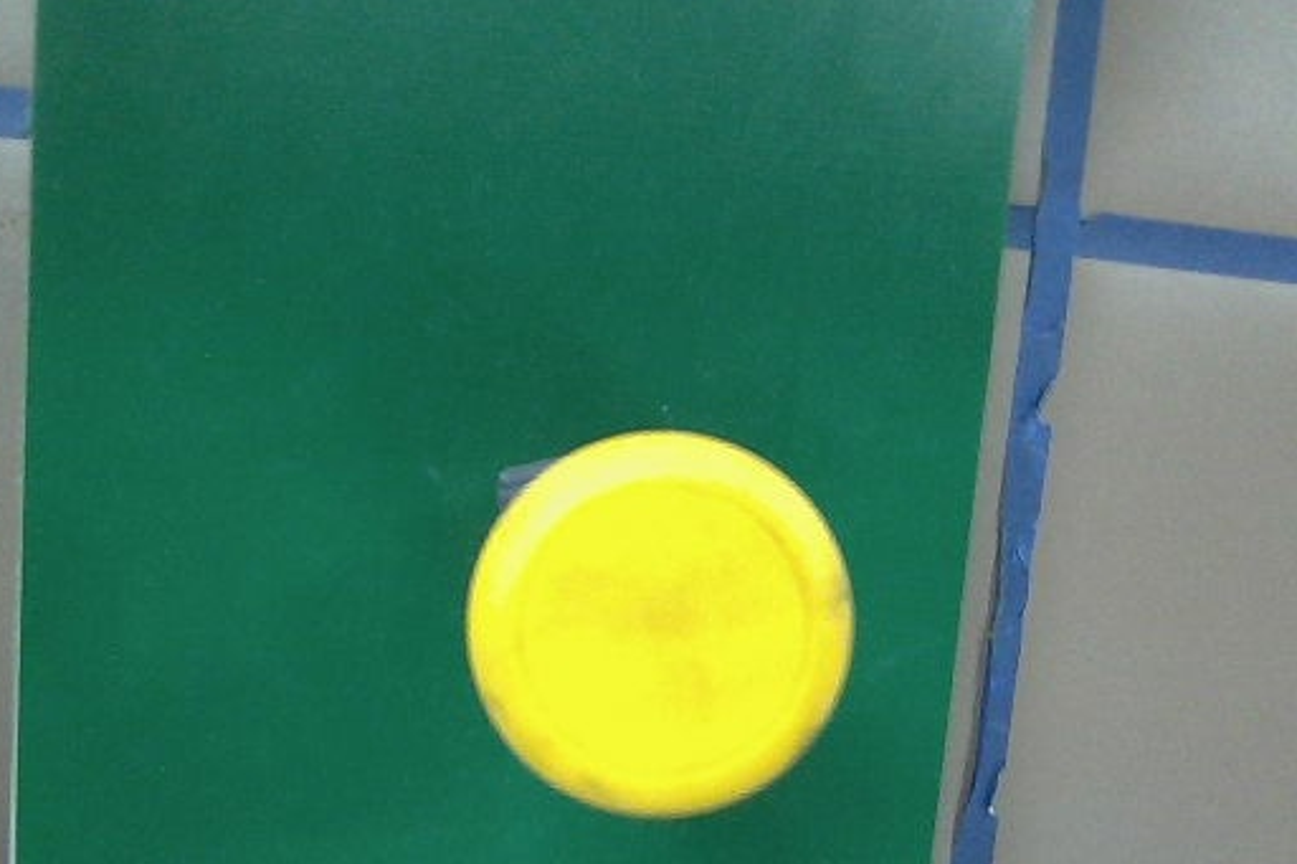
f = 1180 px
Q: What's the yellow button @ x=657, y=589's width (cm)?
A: 4.8 cm
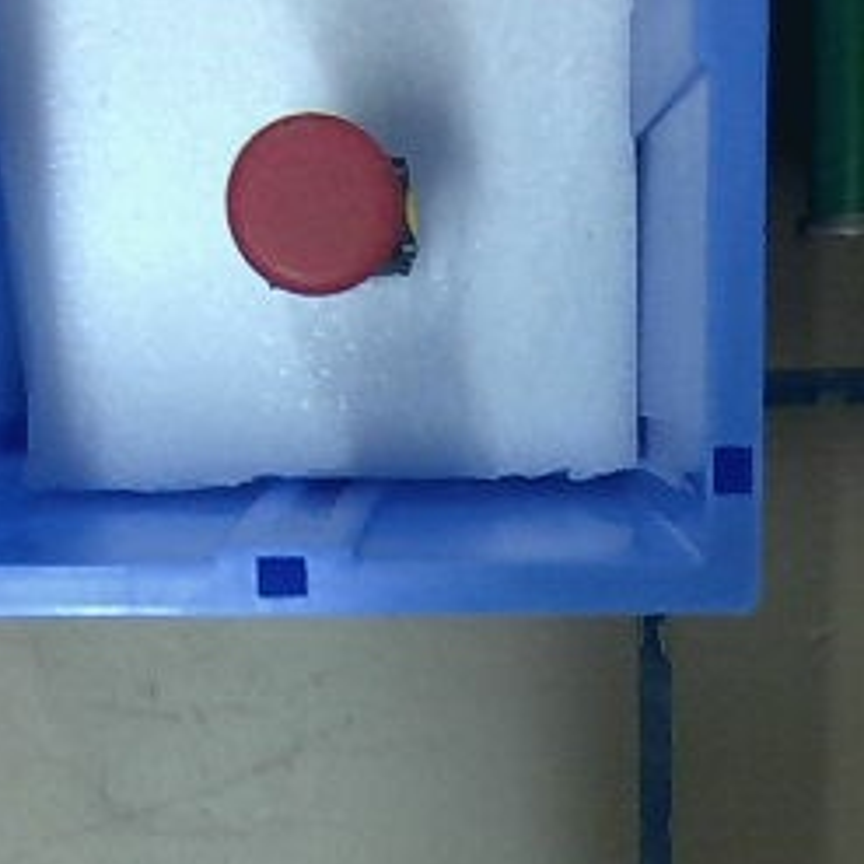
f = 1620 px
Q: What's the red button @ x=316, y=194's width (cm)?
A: 3.8 cm
